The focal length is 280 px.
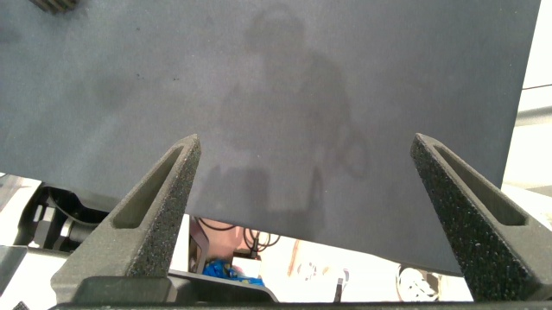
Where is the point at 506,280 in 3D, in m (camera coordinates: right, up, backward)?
(0.058, -0.032, -0.069)

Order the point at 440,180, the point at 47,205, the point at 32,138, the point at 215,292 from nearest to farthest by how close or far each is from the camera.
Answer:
the point at 440,180 < the point at 32,138 < the point at 215,292 < the point at 47,205

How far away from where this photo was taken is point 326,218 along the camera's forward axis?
0.953 feet

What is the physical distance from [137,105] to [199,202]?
109mm

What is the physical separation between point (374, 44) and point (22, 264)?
0.425 meters

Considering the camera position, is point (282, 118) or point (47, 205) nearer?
point (282, 118)

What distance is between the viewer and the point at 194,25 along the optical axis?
10.75 inches

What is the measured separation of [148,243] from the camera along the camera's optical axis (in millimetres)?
74

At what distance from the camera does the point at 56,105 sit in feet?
0.841

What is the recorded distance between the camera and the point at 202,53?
0.899 feet

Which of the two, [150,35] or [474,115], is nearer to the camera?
[150,35]

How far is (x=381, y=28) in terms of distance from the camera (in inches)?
11.79

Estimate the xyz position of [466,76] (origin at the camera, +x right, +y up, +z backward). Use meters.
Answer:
(0.217, 0.089, -0.313)

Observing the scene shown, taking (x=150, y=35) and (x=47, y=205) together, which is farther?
(x=47, y=205)

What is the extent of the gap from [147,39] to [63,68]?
7.9 cm

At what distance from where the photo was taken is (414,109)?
0.304 meters

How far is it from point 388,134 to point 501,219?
230 mm

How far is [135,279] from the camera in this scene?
62 mm

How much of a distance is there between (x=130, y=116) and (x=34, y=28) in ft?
0.367

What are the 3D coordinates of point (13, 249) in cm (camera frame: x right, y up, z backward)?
(-27.1, -9.7, -29.3)

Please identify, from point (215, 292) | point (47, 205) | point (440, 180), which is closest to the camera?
point (440, 180)

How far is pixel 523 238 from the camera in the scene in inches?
2.78

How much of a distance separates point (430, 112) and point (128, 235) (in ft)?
1.052
